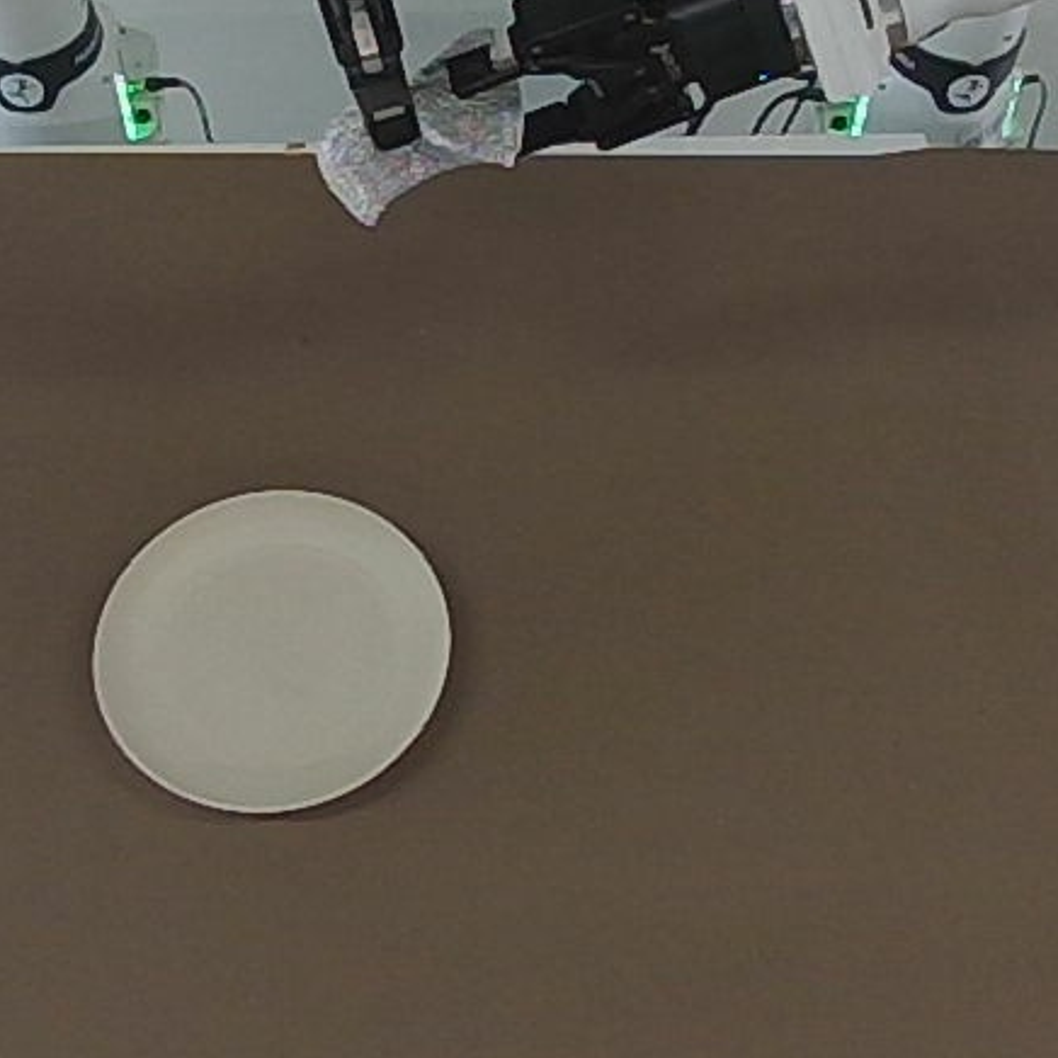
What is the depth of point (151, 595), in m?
0.980
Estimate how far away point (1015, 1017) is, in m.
0.848
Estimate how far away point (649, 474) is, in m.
1.061
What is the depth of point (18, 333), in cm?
112.6
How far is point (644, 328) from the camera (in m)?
1.138
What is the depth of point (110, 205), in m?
1.205
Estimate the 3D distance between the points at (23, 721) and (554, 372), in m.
0.445
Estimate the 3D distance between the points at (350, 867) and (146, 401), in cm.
38.5
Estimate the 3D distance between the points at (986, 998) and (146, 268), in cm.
78.3
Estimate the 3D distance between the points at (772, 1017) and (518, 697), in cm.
24.5
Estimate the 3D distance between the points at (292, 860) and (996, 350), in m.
0.639
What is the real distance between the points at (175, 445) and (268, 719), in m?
0.233
